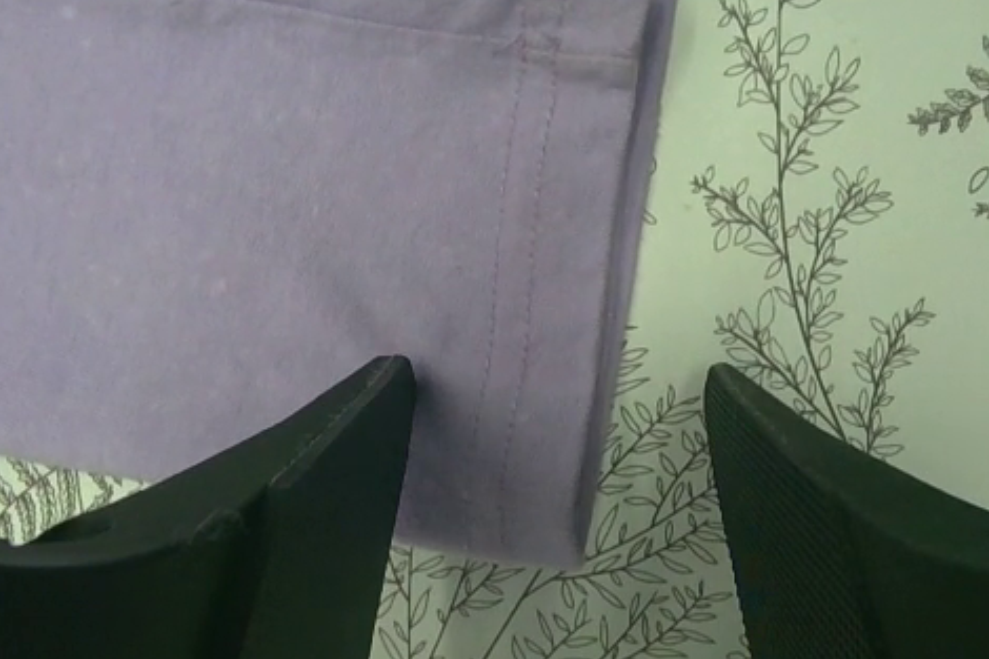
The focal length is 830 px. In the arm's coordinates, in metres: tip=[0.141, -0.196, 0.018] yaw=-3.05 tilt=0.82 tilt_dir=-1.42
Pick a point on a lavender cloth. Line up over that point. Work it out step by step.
Lavender cloth: at (278, 104)
Spot straight below the gripper: (554, 373)
Gap right in the picture: about -0.052 m
Gap up in the picture: about 0.051 m
Picture right, in the arm's axes = (cos(yaw), sin(yaw)) = (cos(-3.05), sin(-3.05)) = (-0.996, -0.091)
Picture up, in the arm's axes = (-sin(yaw), cos(yaw)) = (0.091, -0.996)
Move = gap right * picture right + gap up * picture up = -0.052 * (-0.996, -0.091) + 0.051 * (0.091, -0.996) = (0.056, -0.046) m
New position = tip + move = (0.141, -0.196) + (0.056, -0.046) = (0.197, -0.242) m
Length of the move = sqrt(0.056^2 + (-0.046)^2) = 0.072 m
Lined up already (within 0.02 m)? 0.072 >= 0.02, so no
